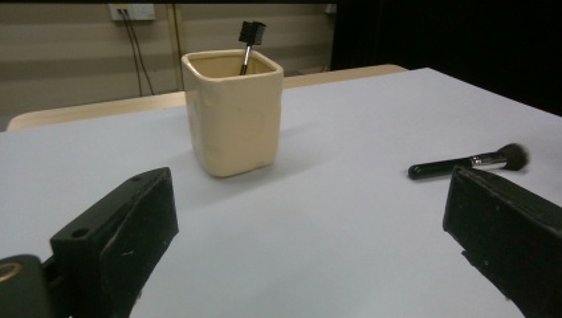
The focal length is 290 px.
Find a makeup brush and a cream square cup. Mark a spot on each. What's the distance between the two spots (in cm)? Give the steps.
Makeup brush: pixel (509, 157), depth ≈ 34.3 cm
Cream square cup: pixel (235, 107), depth ≈ 25.3 cm
Gap in the image plane ≈ 31.8 cm
Depth gap = 34.3 − 25.3 = 9.0 cm
Straight-line distance = √(gap in the image plane² + depth gap²) = √(31.8² + 9.0²) = 33.0 cm
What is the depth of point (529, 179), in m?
0.341
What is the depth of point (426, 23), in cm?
120.2
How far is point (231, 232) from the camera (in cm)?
24.5
